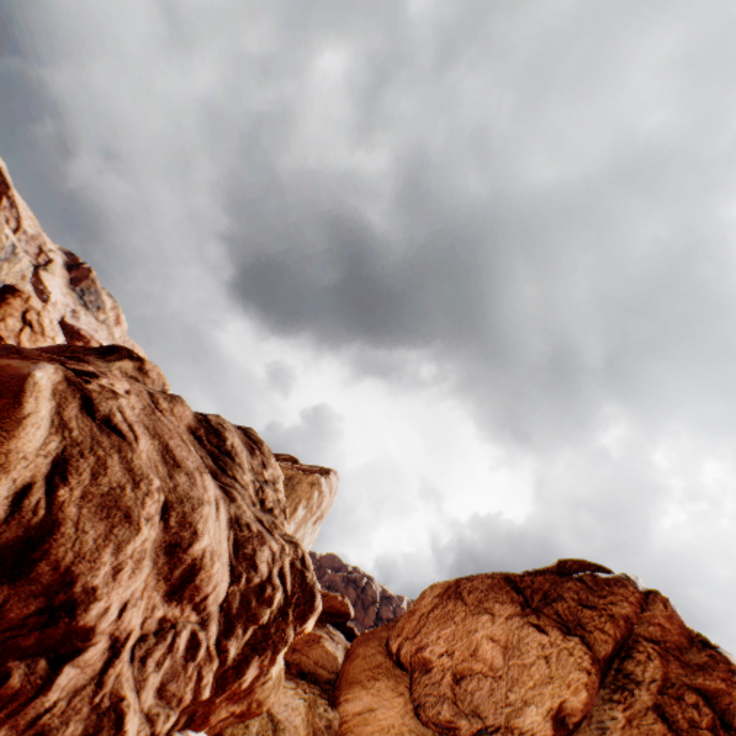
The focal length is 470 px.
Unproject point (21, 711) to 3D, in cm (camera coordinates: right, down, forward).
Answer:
(-681, 685, 937)

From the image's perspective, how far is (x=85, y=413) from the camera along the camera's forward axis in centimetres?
1281

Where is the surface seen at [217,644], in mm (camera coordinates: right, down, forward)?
(-4654, 8767, 14554)

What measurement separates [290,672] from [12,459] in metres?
33.4

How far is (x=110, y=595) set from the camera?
35.1ft

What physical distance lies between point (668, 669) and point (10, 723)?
28.7 m

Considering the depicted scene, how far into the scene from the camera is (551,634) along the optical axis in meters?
25.5

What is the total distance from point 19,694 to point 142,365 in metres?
14.0

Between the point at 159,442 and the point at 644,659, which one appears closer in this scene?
the point at 159,442

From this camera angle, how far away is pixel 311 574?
1857cm

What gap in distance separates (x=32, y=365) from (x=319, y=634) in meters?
35.2

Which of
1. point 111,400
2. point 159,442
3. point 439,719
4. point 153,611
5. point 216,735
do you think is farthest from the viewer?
point 439,719

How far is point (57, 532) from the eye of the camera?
10.3m

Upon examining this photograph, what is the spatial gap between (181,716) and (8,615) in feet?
23.4

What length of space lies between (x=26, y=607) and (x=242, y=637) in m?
7.78

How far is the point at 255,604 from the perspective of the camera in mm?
15996

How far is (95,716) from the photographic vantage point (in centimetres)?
1058

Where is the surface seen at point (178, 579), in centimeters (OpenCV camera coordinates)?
(-524, 599, 1316)

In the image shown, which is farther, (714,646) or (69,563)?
(714,646)

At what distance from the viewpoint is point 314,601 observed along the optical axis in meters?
18.0

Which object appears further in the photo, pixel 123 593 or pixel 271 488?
pixel 271 488

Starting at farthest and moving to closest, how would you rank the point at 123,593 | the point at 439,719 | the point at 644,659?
the point at 439,719, the point at 644,659, the point at 123,593

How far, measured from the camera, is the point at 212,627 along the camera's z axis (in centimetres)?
1446
